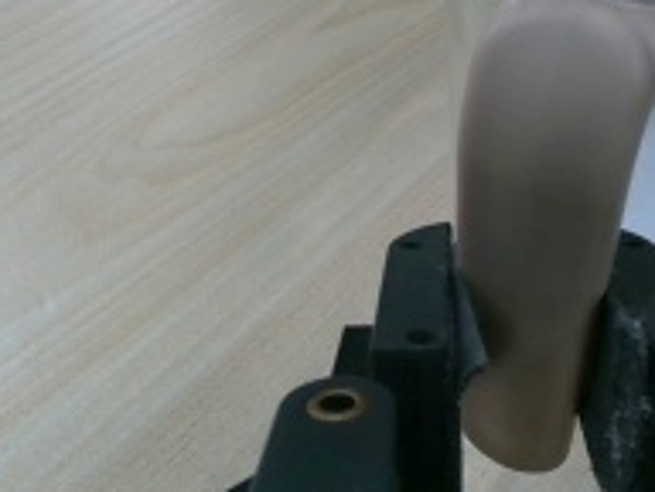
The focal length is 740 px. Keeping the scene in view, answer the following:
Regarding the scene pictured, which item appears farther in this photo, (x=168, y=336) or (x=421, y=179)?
(x=421, y=179)

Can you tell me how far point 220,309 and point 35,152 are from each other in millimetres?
81

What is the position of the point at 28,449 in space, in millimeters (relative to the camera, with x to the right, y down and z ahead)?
(-54, 37, 148)

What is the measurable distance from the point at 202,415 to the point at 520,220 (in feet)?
0.320

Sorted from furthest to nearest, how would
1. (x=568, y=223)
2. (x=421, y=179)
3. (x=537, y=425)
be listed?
(x=421, y=179) → (x=537, y=425) → (x=568, y=223)

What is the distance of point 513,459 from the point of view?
0.087 metres

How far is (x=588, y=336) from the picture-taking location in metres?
0.076

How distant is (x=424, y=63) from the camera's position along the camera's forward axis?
21.7 cm

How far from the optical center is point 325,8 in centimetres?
24.5

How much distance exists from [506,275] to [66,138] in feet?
0.556

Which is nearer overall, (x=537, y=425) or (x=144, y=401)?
(x=537, y=425)

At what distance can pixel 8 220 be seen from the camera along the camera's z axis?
0.192m

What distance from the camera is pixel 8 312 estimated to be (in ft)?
0.564

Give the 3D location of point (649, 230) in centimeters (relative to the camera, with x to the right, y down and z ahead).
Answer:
(5.0, -0.2, 10.8)

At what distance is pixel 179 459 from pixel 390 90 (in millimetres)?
116

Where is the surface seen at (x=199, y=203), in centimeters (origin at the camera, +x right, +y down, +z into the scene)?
(-3.0, -1.0, 18.7)

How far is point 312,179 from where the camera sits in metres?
0.188

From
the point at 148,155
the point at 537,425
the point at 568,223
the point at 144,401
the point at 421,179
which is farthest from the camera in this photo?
the point at 148,155

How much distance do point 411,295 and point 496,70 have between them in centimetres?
2.6

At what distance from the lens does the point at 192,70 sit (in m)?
0.228

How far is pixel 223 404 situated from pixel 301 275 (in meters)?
0.034

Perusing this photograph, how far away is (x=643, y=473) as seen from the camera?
0.071 metres

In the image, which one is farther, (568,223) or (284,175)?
(284,175)
